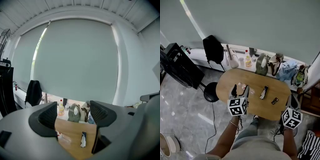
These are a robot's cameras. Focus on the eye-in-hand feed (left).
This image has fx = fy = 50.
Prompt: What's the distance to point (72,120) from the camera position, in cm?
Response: Roughly 49.7 cm.

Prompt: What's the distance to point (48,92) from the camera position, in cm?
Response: Roughly 74.5 cm.

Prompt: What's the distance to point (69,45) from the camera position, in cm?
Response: Roughly 71.6 cm.

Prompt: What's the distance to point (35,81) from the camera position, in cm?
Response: Roughly 60.6 cm.

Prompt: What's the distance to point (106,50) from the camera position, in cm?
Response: Roughly 74.3 cm.

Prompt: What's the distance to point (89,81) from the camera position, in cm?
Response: Roughly 74.8 cm.

